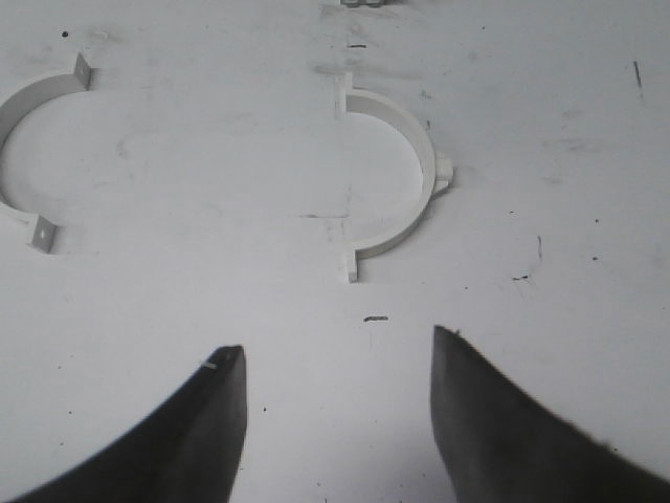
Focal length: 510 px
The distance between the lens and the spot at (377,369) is 31.9 cm.
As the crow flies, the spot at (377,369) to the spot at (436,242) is 9.3 cm.
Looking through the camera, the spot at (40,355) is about 32.8 cm away.
